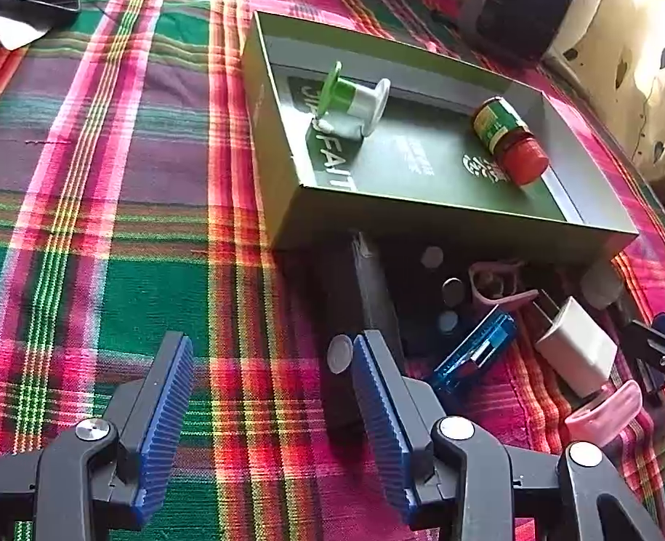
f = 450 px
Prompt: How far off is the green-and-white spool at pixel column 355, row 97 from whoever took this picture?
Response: Somewhere near 8.8 in.

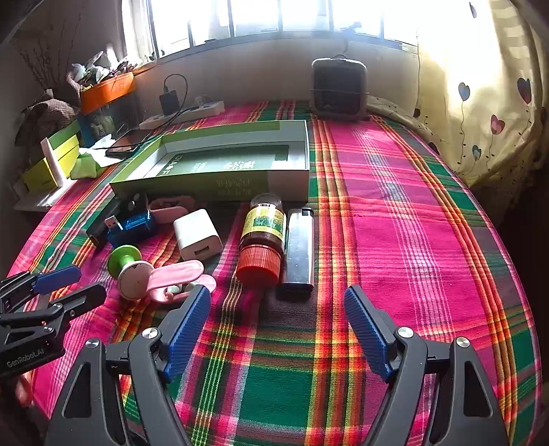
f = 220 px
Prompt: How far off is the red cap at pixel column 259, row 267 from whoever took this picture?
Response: Somewhere near 5.1 in.

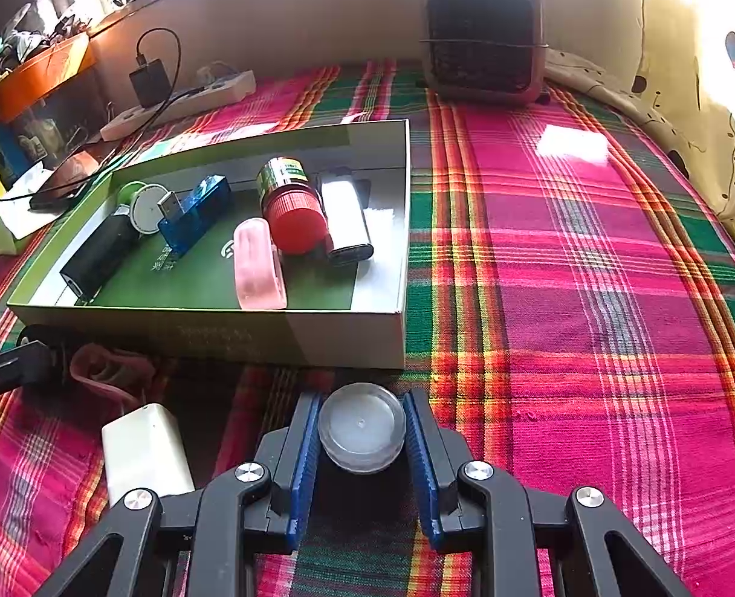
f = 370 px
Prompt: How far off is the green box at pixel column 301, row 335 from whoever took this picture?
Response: Somewhere near 5.1 in.

